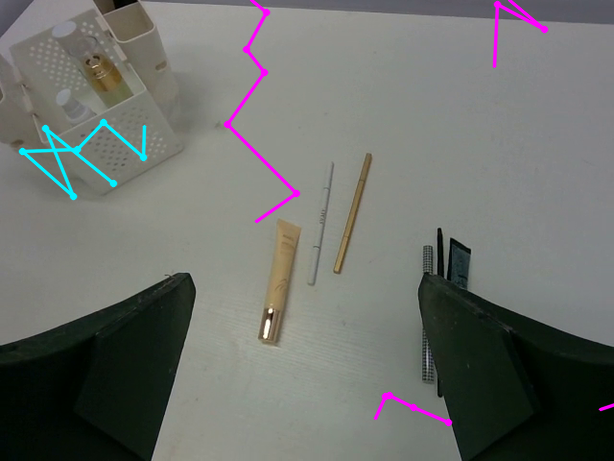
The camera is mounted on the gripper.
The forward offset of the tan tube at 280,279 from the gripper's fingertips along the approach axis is 123 mm.
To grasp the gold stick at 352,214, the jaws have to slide right.
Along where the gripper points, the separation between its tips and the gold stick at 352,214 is 197 mm.
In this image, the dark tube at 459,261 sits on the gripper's right.
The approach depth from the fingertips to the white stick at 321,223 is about 190 mm.
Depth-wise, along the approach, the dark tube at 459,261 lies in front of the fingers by 133 mm.
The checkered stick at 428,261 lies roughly 253 mm from the fingertips.
